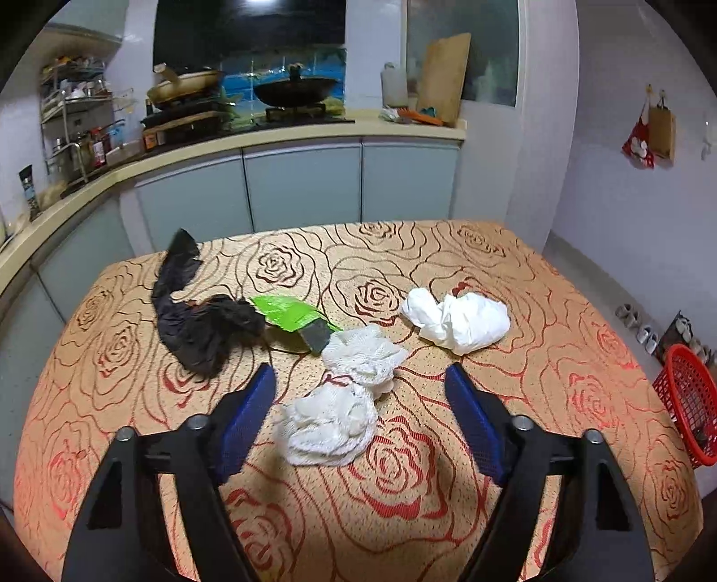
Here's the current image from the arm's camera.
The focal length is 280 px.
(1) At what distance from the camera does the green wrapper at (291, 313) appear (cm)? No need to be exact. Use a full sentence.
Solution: Along the camera's viewing axis, the green wrapper at (291, 313) is 18 centimeters out.
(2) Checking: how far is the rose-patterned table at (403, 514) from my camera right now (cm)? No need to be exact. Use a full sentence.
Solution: The rose-patterned table at (403, 514) has a depth from the camera of 11 centimeters.
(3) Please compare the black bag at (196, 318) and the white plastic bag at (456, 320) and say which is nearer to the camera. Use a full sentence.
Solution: Of the black bag at (196, 318) and the white plastic bag at (456, 320), the lower depth value goes to the black bag.
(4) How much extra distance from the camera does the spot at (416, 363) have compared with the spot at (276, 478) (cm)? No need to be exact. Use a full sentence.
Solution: Taking the spot at (276, 478) as the reference, the spot at (416, 363) is farther away by 7 centimeters.
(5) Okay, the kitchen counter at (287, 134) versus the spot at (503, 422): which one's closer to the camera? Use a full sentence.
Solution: Weighing the kitchen counter at (287, 134) against the spot at (503, 422) for camera distance, the nearer is the spot at (503, 422).
